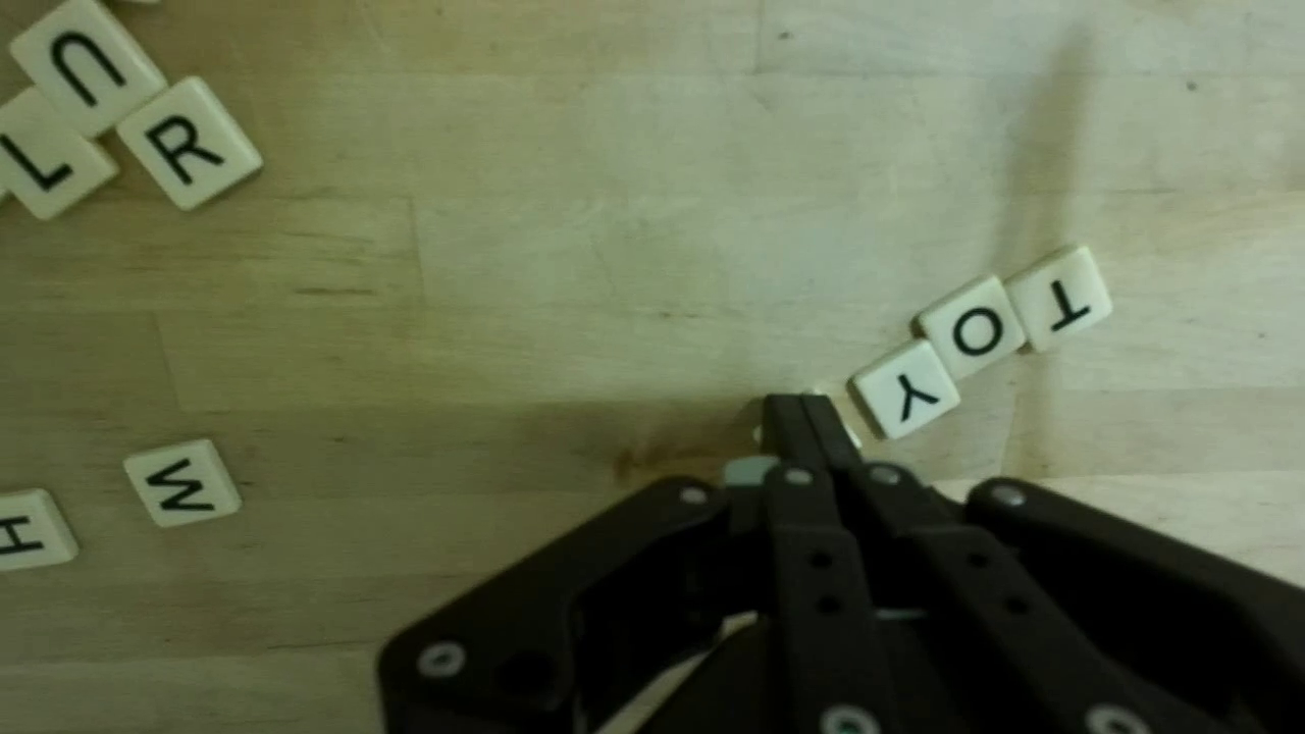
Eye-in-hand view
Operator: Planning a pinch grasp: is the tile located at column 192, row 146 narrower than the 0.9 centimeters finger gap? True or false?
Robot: false
